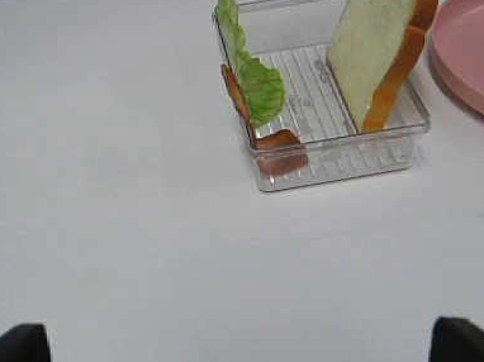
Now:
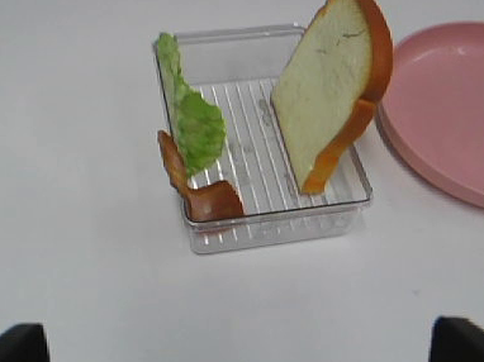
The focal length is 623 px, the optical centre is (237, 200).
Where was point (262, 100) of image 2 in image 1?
[318, 61]
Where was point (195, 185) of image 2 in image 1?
[259, 135]
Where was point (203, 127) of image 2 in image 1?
[263, 86]
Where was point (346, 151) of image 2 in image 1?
[402, 87]
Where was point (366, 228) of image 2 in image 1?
[427, 162]
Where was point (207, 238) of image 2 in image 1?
[272, 178]
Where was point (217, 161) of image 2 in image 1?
[278, 115]
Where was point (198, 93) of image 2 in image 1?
[257, 59]
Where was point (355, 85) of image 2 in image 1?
[404, 13]
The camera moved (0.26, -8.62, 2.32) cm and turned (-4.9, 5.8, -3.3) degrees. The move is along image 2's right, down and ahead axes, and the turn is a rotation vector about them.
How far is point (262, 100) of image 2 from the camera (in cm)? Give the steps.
In image 1: (318, 61)
Lens distortion: small
Corrected for the turn = (318, 61) rotated by (4.9, -5.8, 3.3) degrees = (265, 9)
Disparity in y = 9 - 100 = -91 px
Pixels from centre = 9 - 200 = -191 px
Depth = (focal length · move down - pixels from centre · move ahead) / disparity = (623 · (-8.62) - (-191) · 2.32) / (-91) = (-5370.26 - (-443.12)) / (-91) = -4927.14 / (-91) = 54.1 cm
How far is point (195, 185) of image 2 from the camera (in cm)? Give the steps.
In image 1: (259, 135)
Lens distortion: small
Corrected for the turn = (259, 135) rotated by (4.9, -5.8, 3.3) degrees = (201, 80)
Disparity in y = 80 - 185 = -105 px
Pixels from centre = 80 - 200 = -120 px
Depth = (focal length · move down - pixels from centre · move ahead) / disparity = (623 · (-8.62) - (-120) · 2.32) / (-105) = (-5370.26 - (-278.4)) / (-105) = -5091.86 / (-105) = 48.5 cm
